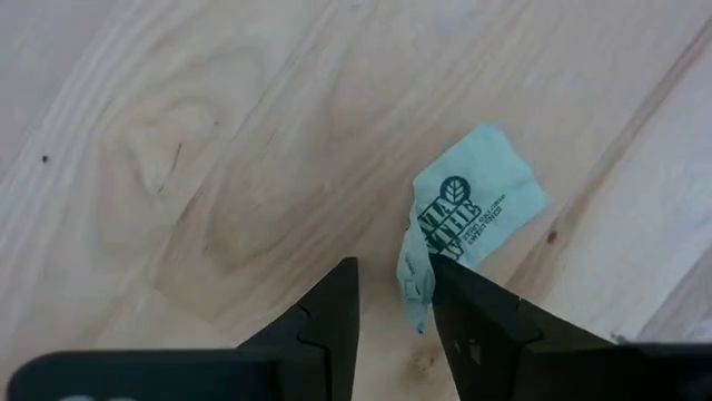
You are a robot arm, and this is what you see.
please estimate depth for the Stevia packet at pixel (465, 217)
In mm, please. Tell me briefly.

The estimated depth of the Stevia packet at pixel (465, 217) from the camera is 107 mm.

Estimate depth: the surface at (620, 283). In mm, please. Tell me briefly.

The surface at (620, 283) lies at roughly 114 mm from the camera.

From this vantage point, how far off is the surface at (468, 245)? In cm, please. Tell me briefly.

The distance between the lens and the surface at (468, 245) is 10.8 cm.

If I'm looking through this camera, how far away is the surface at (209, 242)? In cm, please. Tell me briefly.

Seen from the camera, the surface at (209, 242) lies at a depth of 10.4 cm.

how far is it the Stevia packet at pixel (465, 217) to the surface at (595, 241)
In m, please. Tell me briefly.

Going straight from the Stevia packet at pixel (465, 217) to the surface at (595, 241) covers 0.044 m.

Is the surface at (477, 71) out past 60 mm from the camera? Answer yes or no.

yes

